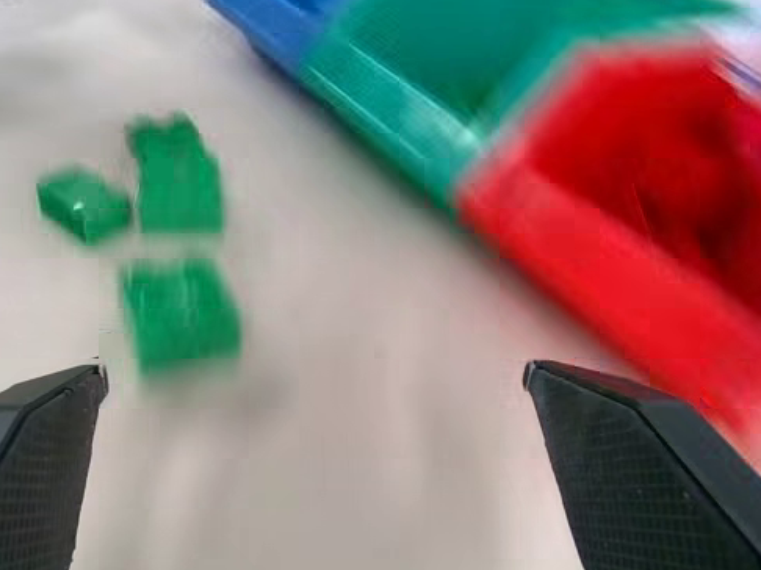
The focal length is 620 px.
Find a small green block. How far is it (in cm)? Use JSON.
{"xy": [91, 209], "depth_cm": 23.0}
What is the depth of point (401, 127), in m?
0.245
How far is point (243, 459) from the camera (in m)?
0.179
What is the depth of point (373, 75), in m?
0.260
